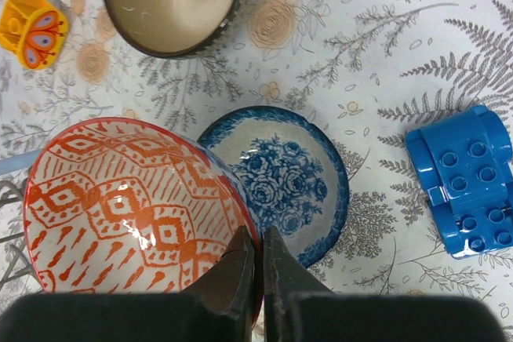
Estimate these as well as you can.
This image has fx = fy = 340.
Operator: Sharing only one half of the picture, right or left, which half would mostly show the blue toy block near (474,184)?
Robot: right
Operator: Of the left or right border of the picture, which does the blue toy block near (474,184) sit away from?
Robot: left
